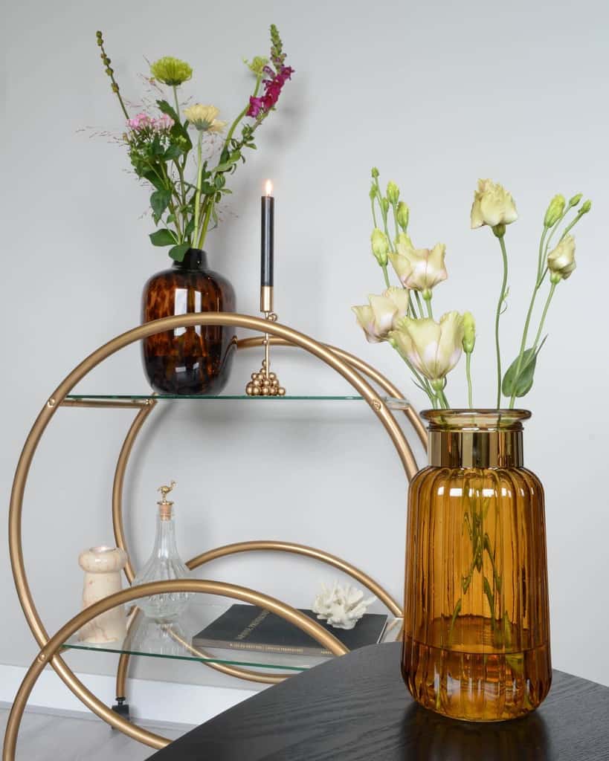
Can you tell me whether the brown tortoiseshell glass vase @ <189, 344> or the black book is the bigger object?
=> the black book
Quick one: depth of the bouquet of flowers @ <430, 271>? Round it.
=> 4 feet
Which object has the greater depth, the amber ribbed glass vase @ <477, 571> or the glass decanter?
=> the glass decanter
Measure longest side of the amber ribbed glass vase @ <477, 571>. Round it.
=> 1 foot
